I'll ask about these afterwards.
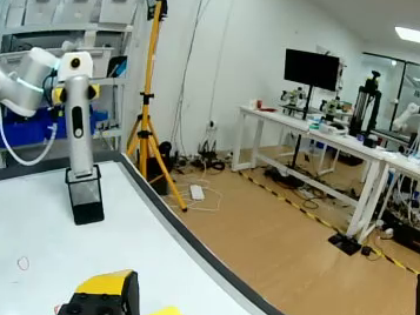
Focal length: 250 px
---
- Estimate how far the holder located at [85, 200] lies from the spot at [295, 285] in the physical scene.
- Taking depth into account, the spot at [295, 285] and the holder located at [85, 200] are 128 cm apart.
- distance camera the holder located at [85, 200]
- The range from the camera to the holder located at [85, 200] is 47 cm.
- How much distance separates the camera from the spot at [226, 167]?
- The range from the camera to the spot at [226, 167] is 293 cm.
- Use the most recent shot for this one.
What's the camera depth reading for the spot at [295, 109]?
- From the lens, the spot at [295, 109] is about 282 cm away.
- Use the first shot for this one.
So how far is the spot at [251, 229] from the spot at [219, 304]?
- The estimated distance from the spot at [219, 304] to the spot at [251, 229] is 155 cm.
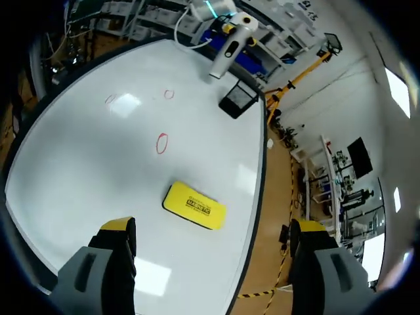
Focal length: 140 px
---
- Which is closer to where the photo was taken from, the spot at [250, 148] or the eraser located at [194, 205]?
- Between the spot at [250, 148] and the eraser located at [194, 205], the lens is nearest to the eraser located at [194, 205].
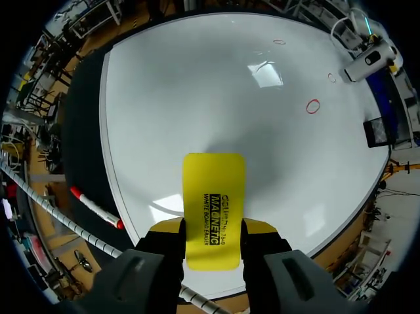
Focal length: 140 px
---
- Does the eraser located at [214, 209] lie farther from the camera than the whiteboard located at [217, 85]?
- No.
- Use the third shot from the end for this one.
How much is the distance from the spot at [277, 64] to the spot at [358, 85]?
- Measured point to point, the spot at [277, 64] and the spot at [358, 85] are 298 cm apart.
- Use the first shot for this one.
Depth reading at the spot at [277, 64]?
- The spot at [277, 64] has a depth from the camera of 341 cm.
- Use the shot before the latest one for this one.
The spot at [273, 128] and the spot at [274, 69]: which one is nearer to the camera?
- Of the spot at [273, 128] and the spot at [274, 69], the camera is closer to the spot at [274, 69].
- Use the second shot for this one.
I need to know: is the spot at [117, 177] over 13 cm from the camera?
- Yes.
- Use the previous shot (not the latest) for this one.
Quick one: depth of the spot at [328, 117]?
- From where the picture was taken, the spot at [328, 117] is about 194 cm away.
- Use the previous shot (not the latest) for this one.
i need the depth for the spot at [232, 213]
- Measured from the camera, the spot at [232, 213] is 28 cm away.
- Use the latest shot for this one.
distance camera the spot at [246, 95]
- Relative to the camera, the spot at [246, 95] sits at a depth of 18 cm.
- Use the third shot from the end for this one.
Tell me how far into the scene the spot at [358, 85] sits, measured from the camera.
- The range from the camera to the spot at [358, 85] is 498 cm.
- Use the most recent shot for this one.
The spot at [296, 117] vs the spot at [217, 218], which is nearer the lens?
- Of the spot at [296, 117] and the spot at [217, 218], the shallower in depth is the spot at [217, 218].
